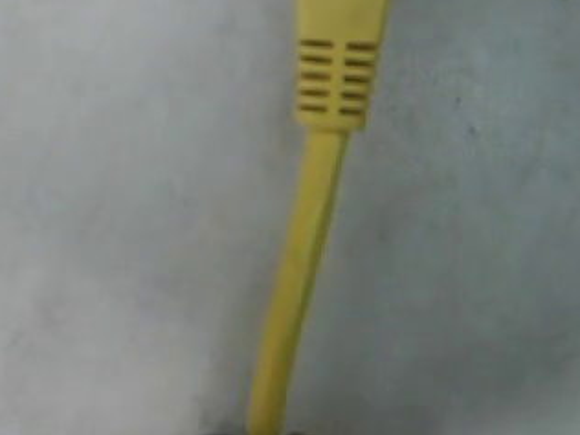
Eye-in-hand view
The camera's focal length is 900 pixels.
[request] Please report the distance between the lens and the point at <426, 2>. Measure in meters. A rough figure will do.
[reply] 0.13 metres.
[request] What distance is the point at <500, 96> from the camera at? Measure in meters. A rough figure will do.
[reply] 0.13 metres.
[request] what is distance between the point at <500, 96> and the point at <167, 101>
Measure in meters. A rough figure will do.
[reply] 0.05 metres.
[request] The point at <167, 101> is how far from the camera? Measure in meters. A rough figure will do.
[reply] 0.13 metres.
